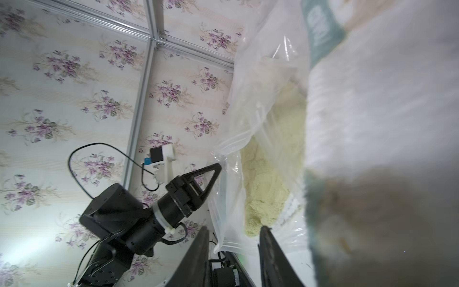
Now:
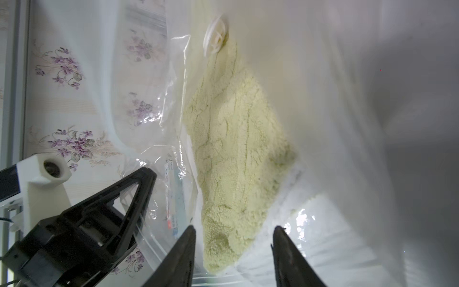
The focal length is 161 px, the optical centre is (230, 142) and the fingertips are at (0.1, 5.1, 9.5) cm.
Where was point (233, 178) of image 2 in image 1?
[268, 185]
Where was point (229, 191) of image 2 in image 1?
[264, 192]
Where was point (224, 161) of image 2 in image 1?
[264, 173]
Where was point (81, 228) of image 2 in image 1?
[190, 184]
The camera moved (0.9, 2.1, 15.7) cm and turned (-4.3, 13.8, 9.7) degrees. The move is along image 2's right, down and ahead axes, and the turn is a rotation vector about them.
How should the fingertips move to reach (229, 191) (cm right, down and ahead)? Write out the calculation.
In image 1: (264, 192)
Lens distortion: small, but non-square pixels can throw off triangulation
Depth: about 17.2 cm
Right of the camera: about -0.1 cm
Down from the camera: about 4.8 cm
From the fingertips = (right, down, depth) - fingertips = (-0.1, 4.8, 17.2) - (0.1, 5.1, 9.5) = (-0.2, -0.3, 7.7) cm
Between the fingers? no
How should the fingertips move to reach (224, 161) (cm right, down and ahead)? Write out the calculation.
In image 1: (264, 173)
Lens distortion: small
Corrected for the turn = (264, 173) rotated by (4.3, -13.8, -9.7) degrees = (228, 157)
Shift in x = 228 - 224 = 4 px, too small to triangulate
Depth: about 18.1 cm
Right of the camera: about -0.6 cm
Down from the camera: about 2.0 cm
From the fingertips = (right, down, depth) - fingertips = (-0.6, 2.0, 18.1) - (0.1, 5.1, 9.5) = (-0.7, -3.1, 8.6) cm
Between the fingers? no
